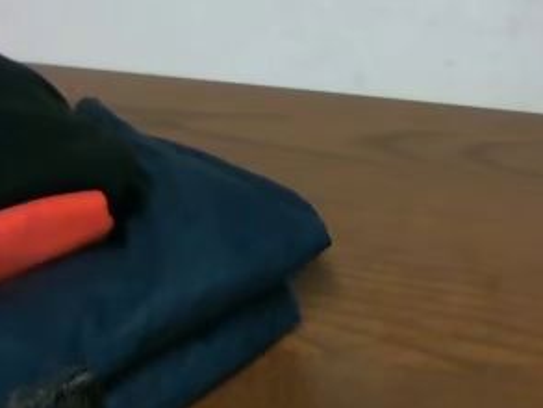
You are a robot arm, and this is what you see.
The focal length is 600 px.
- measured depth of the surface at x=258, y=262: 28.3 cm
- measured depth of the surface at x=351, y=223: 42.5 cm
- measured depth of the surface at x=453, y=10: 54.3 cm
